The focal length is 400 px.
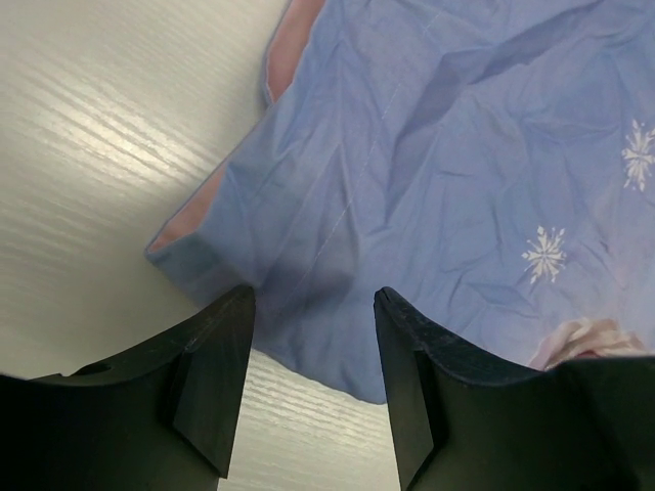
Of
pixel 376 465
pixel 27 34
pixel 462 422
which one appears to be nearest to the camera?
pixel 462 422

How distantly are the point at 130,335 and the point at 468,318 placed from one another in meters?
0.157

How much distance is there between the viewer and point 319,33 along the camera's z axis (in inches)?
6.37

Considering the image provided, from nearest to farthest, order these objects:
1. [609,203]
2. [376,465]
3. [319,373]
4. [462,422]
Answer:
1. [462,422]
2. [319,373]
3. [376,465]
4. [609,203]

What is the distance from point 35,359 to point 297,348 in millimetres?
95

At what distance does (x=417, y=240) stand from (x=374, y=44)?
90 mm

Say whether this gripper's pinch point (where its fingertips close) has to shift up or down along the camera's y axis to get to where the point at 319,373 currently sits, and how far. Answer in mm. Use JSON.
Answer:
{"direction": "down", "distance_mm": 37}

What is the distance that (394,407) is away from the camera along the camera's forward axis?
4.57 inches

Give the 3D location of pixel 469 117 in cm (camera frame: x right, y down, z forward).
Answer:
(6.8, -6.5, 19.4)

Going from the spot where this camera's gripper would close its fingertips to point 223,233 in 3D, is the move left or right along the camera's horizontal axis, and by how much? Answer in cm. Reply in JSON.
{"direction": "left", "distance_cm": 3.1}

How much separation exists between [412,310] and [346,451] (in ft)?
0.349

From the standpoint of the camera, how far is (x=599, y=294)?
0.800 feet

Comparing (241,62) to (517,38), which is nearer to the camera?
(241,62)

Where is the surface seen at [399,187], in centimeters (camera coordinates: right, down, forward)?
(3.1, -2.9, 18.1)

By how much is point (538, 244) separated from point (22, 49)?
0.798 feet

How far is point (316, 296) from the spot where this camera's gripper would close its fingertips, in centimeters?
1.4

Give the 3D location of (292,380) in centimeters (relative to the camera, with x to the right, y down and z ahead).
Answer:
(-1.7, 5.6, 17.5)

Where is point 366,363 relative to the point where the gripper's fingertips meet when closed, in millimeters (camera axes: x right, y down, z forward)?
(23, 36, 37)

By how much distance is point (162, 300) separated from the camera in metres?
0.153

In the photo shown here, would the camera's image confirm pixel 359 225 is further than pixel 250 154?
Yes

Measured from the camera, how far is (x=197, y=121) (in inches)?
5.95

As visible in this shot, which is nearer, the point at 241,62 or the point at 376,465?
the point at 241,62

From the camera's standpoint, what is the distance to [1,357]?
13.5cm

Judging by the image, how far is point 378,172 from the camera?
0.566ft

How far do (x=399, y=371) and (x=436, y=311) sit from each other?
9.8 centimetres

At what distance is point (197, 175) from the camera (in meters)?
0.153

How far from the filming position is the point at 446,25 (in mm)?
185
